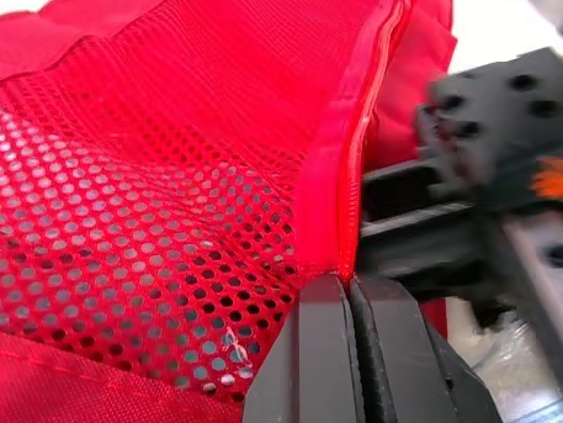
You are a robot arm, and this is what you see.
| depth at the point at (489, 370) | 130 millimetres |
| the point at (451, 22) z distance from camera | 286 millimetres |
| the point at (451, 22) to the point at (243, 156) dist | 194 millimetres |
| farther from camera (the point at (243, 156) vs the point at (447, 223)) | the point at (243, 156) |
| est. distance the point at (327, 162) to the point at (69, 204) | 66 millimetres |
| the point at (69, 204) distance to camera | 124 millimetres |
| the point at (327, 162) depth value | 118 millimetres |
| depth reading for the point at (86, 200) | 126 millimetres |
